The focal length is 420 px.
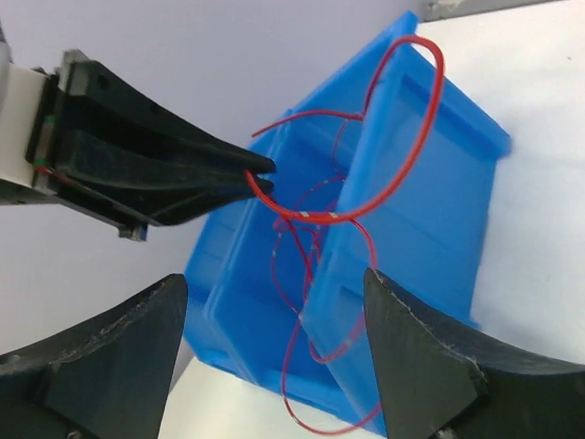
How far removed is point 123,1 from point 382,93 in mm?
402

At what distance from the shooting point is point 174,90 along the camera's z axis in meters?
0.535

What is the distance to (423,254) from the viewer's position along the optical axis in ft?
0.767

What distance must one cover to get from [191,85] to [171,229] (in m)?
0.202

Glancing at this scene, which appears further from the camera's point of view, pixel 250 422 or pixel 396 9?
pixel 396 9

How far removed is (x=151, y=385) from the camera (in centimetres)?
10.8

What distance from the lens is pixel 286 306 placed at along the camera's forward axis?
0.331m

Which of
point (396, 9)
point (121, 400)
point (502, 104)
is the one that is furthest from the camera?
point (396, 9)

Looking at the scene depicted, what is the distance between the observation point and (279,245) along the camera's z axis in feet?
1.109

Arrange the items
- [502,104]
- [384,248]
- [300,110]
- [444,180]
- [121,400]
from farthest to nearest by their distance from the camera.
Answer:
1. [300,110]
2. [502,104]
3. [444,180]
4. [384,248]
5. [121,400]

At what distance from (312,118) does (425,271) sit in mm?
196

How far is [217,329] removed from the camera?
0.305m

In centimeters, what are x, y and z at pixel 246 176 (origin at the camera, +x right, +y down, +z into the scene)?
(-2.9, -2.7, 26.1)

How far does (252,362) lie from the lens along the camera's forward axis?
0.308 meters

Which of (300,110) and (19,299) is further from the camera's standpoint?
(19,299)

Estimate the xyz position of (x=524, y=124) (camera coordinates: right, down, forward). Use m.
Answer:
(0.161, -0.066, 0.287)

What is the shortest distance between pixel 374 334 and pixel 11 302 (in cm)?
63.2

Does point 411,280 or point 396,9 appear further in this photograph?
point 396,9

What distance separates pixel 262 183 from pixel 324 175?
0.464ft

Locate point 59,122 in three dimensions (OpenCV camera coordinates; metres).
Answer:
(-0.115, -0.048, 0.204)

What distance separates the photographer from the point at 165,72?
20.70 inches

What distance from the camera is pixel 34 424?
5.9 cm

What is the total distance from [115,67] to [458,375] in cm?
55.2
